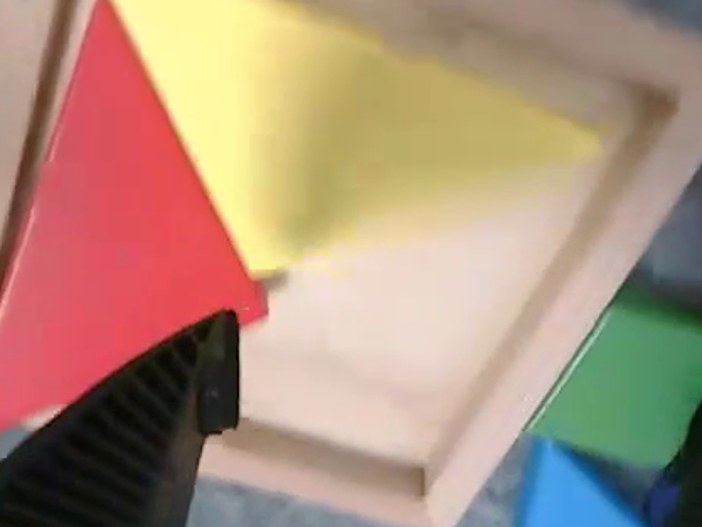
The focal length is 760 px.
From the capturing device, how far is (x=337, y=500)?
0.575 ft

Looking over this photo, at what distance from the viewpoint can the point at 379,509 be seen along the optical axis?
176 mm

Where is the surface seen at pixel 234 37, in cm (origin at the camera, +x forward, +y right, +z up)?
(12.1, -1.9, 3.7)

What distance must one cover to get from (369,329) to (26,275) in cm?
6.9

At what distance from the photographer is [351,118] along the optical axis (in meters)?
0.129

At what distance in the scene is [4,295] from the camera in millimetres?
145

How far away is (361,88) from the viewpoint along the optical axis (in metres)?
0.126

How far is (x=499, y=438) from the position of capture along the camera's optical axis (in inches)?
6.59

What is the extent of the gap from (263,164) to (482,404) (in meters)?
0.071

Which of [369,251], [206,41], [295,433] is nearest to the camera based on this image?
[206,41]

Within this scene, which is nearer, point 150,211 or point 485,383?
point 150,211

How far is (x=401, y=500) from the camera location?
17.5cm

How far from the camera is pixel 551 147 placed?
135 millimetres

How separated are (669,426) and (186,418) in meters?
0.109

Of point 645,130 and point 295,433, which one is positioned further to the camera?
point 295,433

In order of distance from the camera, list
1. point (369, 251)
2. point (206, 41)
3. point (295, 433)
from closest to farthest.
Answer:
point (206, 41), point (369, 251), point (295, 433)

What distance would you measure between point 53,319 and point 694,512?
0.114 metres

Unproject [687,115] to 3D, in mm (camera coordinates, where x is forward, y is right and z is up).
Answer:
(133, 57, 25)

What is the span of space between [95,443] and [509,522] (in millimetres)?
127

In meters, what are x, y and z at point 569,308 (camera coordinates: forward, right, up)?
(0.154, 0.043, -0.009)

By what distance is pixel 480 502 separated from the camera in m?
0.189

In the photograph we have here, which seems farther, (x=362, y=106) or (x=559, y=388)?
(x=559, y=388)

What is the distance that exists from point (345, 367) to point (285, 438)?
24 mm
